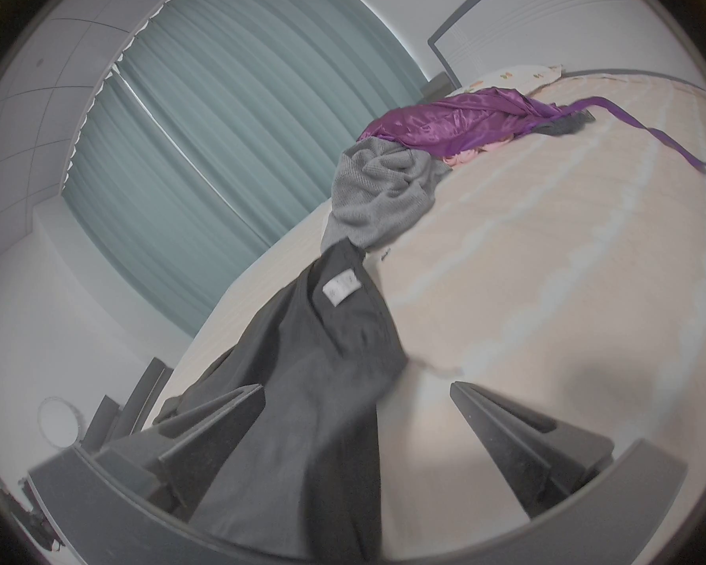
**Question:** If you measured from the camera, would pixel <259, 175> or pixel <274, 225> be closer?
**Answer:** pixel <259, 175>

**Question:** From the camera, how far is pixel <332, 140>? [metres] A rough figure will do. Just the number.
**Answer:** 1.2

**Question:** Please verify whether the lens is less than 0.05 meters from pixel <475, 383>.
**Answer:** No

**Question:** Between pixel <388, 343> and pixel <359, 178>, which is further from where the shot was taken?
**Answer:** pixel <359, 178>

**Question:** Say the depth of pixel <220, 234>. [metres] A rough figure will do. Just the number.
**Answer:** 1.5

